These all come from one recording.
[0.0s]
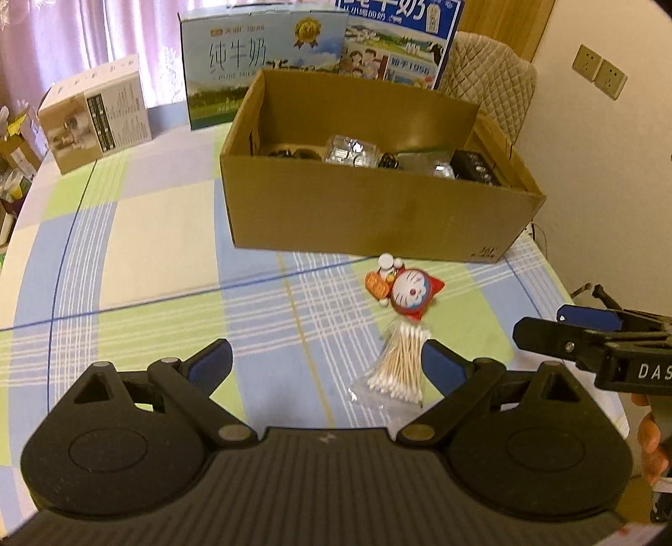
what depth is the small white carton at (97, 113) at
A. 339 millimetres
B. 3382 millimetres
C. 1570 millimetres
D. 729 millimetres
A.

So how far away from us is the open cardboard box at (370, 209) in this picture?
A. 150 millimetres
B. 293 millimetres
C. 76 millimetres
B.

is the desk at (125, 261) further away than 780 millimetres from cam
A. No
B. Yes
A.

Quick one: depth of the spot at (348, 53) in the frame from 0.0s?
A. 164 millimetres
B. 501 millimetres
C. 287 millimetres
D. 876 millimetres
B.

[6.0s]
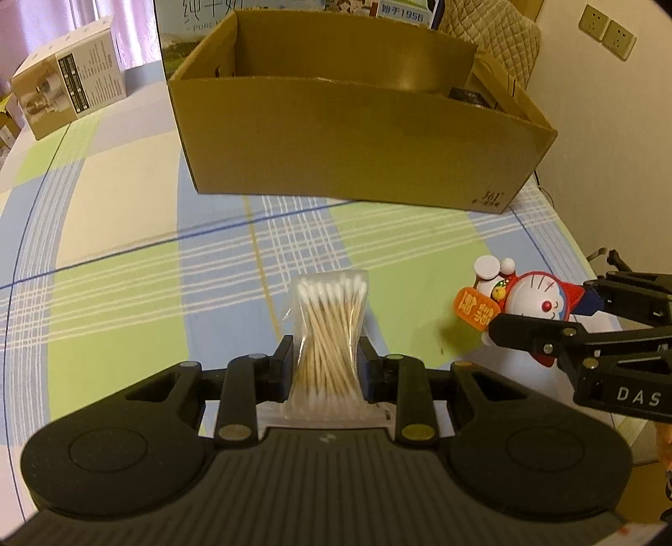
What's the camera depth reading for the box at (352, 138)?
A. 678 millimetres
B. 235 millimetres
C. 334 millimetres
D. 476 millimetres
B.

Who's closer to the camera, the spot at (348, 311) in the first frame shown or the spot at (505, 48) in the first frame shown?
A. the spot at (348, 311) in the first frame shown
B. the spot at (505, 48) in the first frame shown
A.

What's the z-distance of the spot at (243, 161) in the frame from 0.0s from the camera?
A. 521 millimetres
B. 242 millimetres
B.

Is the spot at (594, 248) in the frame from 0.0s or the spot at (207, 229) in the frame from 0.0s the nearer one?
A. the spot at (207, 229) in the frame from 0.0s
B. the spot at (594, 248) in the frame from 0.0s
A.

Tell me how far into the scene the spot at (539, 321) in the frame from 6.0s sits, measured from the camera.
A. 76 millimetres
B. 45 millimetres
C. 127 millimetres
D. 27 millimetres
C.

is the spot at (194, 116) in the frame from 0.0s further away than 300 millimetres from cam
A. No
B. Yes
B.

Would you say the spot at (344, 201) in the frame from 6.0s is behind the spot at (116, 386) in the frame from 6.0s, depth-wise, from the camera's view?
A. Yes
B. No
A.

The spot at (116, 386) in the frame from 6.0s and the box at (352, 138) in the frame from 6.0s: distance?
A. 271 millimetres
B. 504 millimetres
A.

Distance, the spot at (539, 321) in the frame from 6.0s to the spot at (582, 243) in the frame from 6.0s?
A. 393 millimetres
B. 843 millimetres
B.

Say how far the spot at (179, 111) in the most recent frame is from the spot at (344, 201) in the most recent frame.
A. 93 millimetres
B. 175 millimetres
B.

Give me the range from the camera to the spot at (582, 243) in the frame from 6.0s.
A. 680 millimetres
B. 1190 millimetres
A.

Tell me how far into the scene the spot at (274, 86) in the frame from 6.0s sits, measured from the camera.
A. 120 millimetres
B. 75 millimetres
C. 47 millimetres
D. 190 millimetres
D.

